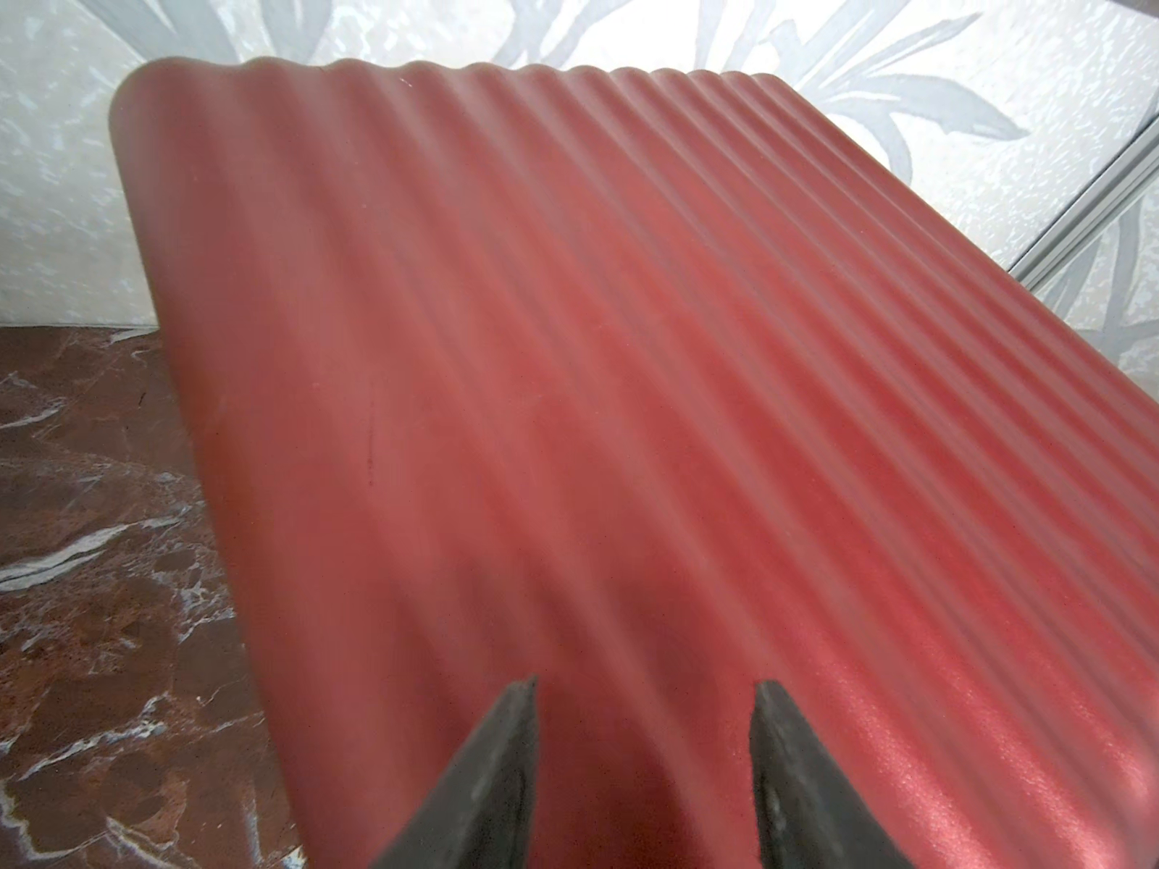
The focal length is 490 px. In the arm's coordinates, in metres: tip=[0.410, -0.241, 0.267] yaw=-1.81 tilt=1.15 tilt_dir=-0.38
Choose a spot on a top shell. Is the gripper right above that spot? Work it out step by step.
Top shell: pixel (627, 376)
Where the gripper would land: (627, 718)
Error right in the image ≈ -0.003 m
Error up in the image ≈ 0.084 m
Image right, in the arm's axes = (cos(yaw), sin(yaw)) = (cos(-1.81), sin(-1.81)) = (-0.237, -0.972)
Image up, in the arm's axes = (-sin(yaw), cos(yaw)) = (0.972, -0.237)
Move = error right × image right + error up × image up = -0.003 × (-0.237, -0.972) + 0.084 × (0.972, -0.237) = (0.082, -0.017) m
New position = tip + move = (0.410, -0.241) + (0.082, -0.017) = (0.492, -0.258) m
Length of the move = √(0.082² + (-0.017)²) = 0.084 m
Lined up (within 0.02 m)? 0.084 ≥ 0.02, so no
